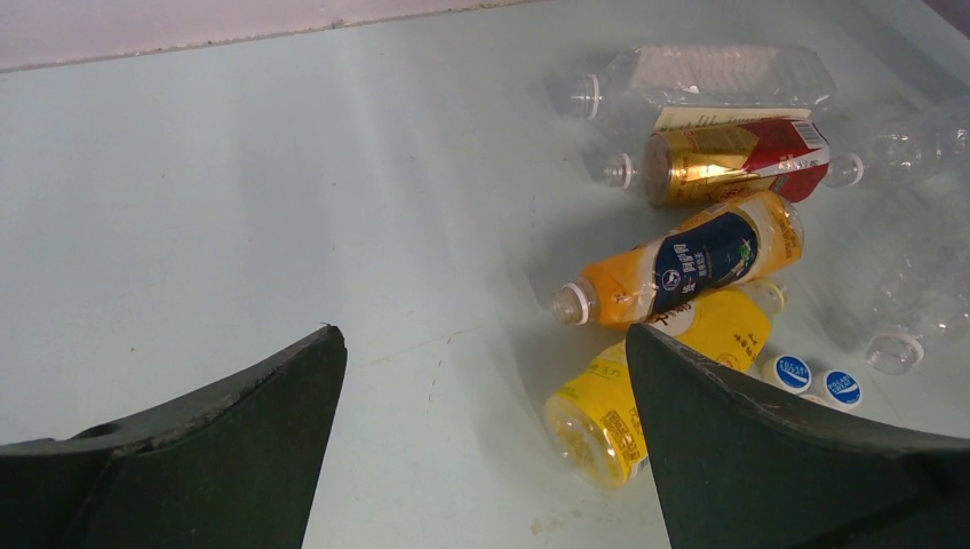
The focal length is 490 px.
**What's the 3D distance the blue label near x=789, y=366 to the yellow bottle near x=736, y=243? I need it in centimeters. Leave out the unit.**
10.0

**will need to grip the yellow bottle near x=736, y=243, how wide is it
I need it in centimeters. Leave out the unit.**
5.1

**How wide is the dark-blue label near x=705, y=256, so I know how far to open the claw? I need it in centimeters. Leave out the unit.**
4.7

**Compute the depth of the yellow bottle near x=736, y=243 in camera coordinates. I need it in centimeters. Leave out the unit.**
36.9

